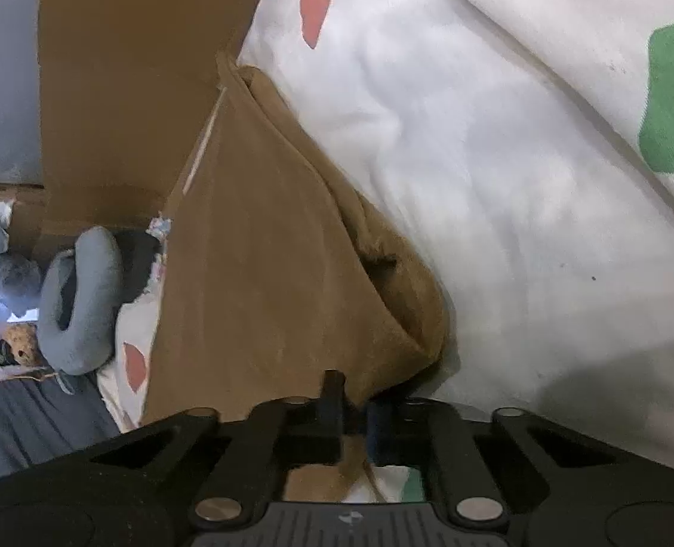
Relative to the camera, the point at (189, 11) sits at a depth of thirty-four centimetres.
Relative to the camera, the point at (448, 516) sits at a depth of six centimetres.
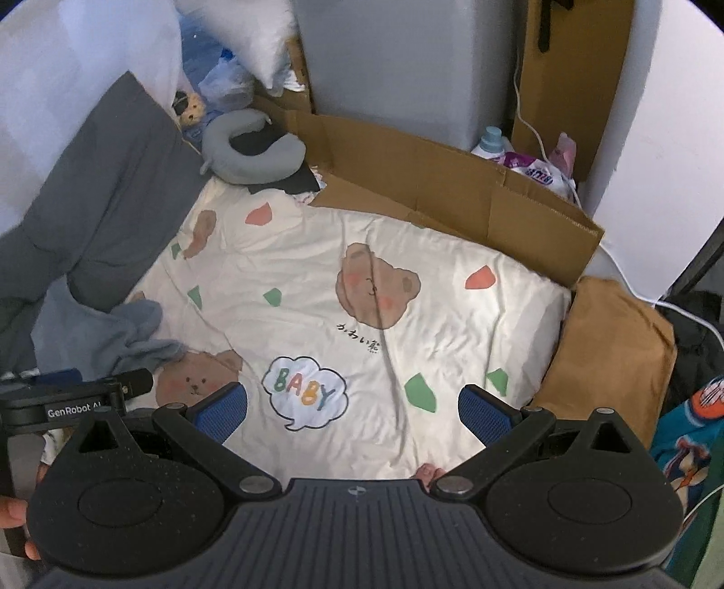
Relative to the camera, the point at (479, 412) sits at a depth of eleven centimetres.
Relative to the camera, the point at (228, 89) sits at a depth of seventy-four centimetres.
